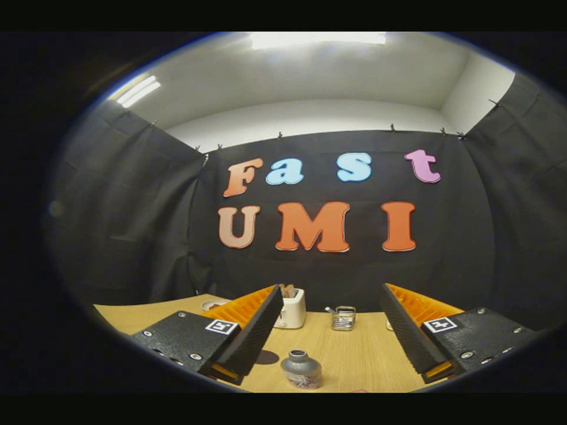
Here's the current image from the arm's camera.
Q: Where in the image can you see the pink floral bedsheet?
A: I don't see the pink floral bedsheet anywhere in the frame.
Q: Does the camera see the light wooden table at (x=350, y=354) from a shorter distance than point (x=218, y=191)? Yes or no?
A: yes
